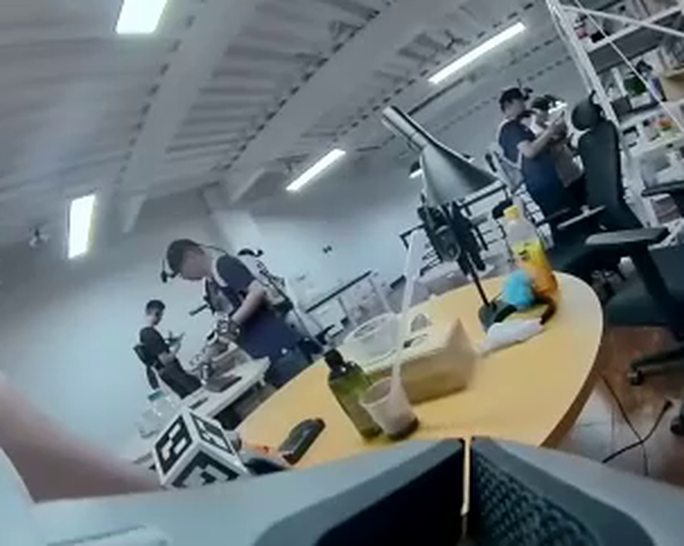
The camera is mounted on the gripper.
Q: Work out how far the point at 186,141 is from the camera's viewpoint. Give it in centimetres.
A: Approximately 385.6 centimetres.
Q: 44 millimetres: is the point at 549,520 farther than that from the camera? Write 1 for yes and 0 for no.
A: 1
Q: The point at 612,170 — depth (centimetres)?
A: Depth: 121.4 centimetres.
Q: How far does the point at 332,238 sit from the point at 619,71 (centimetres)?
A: Around 388.3 centimetres.
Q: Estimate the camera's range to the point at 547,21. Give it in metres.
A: 3.001 metres, roughly.
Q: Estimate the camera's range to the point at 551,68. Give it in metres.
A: Maybe 3.475 metres.
